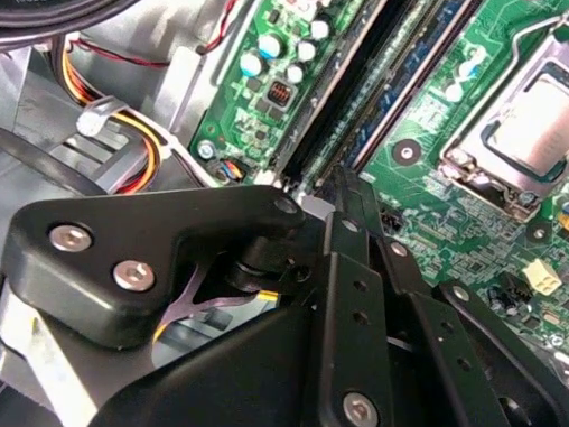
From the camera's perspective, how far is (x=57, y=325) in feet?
0.245

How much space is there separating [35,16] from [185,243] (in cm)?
7.6

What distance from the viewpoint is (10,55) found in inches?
5.46

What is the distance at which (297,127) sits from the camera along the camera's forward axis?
17.4cm

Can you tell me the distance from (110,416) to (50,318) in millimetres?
25

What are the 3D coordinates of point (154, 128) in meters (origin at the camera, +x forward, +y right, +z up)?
(0.179, -0.051, 0.034)

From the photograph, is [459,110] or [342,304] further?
[459,110]

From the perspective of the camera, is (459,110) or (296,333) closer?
(296,333)

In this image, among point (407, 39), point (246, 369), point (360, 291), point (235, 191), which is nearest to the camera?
point (246, 369)

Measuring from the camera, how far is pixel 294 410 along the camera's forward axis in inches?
2.67

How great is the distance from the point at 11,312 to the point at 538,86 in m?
0.177

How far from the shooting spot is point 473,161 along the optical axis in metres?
0.182

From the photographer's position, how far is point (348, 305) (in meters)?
0.086

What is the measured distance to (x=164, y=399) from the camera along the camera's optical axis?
0.061 metres

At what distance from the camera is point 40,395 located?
85 millimetres

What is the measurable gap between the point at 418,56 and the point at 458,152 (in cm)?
4.5

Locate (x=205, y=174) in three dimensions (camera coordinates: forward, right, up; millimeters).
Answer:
(192, -33, 17)

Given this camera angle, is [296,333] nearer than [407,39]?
Yes

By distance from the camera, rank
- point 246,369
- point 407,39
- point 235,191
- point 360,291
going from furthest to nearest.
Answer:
point 407,39 → point 235,191 → point 360,291 → point 246,369

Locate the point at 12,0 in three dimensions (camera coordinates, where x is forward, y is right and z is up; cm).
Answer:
(11.5, -6.7, 5.3)

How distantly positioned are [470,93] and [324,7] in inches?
2.71

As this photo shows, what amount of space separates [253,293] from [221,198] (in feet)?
0.083

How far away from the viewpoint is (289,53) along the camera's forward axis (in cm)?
16.6
